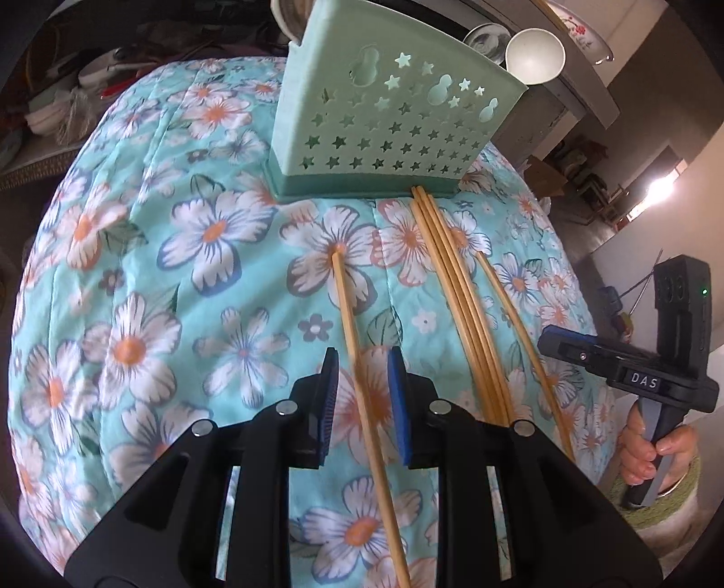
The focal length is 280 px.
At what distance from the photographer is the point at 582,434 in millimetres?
181

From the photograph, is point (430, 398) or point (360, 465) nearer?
point (430, 398)

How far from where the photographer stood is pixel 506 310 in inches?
8.38

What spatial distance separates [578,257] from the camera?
182.7cm

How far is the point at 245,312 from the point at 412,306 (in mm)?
104

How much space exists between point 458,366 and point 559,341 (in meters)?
0.092

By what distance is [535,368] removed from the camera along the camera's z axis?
19.6cm

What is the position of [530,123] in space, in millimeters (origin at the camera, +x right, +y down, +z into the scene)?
(364, -359, 448)

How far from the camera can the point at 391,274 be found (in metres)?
0.184

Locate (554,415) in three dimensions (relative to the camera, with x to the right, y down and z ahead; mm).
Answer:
(166, 111, 181)

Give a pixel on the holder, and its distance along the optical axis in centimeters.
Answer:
(389, 122), 16.3 centimeters

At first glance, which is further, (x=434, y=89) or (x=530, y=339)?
(x=530, y=339)

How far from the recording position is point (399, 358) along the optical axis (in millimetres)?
109

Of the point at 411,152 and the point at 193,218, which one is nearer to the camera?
the point at 193,218

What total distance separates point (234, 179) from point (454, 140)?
0.176 m

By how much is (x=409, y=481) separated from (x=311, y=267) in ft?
0.449

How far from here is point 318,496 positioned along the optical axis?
10.5 cm

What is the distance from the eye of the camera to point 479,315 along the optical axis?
191mm
